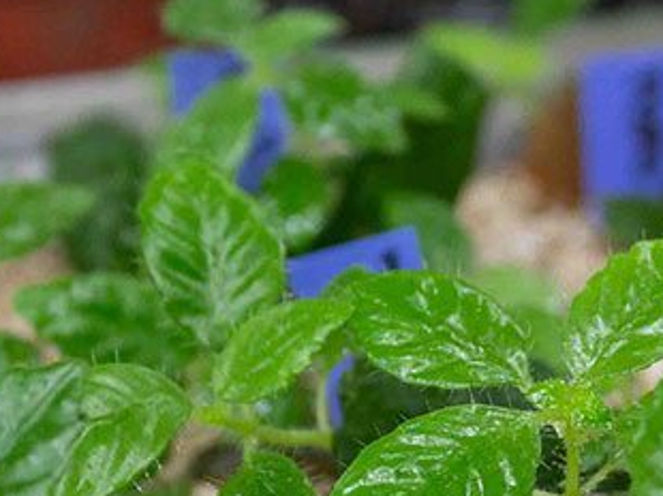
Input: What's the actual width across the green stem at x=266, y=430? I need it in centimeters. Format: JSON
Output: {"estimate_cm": 0.2}
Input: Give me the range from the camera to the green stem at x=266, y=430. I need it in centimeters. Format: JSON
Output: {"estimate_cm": 29.9}
